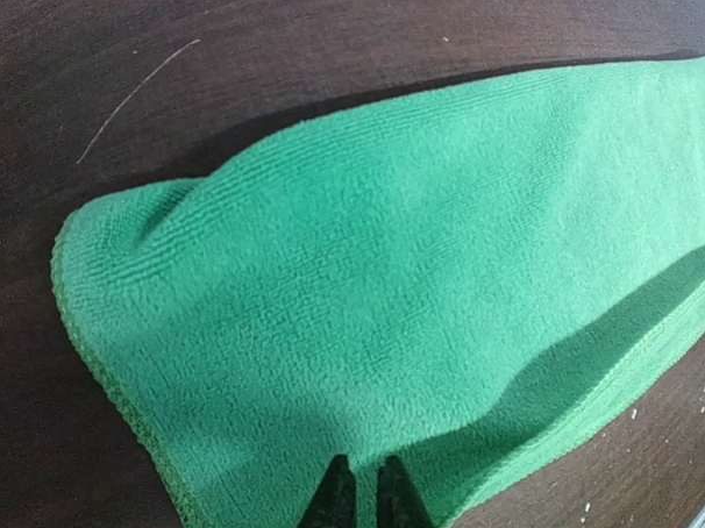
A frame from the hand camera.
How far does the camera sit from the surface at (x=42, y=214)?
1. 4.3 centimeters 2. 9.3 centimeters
2. 9.3 centimeters

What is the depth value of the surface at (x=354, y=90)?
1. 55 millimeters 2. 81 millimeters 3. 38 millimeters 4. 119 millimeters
4. 119 millimeters

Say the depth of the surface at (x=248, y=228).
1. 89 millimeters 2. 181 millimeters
1. 89 millimeters

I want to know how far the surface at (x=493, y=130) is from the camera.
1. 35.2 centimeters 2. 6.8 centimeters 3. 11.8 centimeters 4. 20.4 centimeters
3. 11.8 centimeters

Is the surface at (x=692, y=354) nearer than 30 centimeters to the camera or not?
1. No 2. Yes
2. Yes

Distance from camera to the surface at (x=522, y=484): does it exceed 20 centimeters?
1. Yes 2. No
2. No

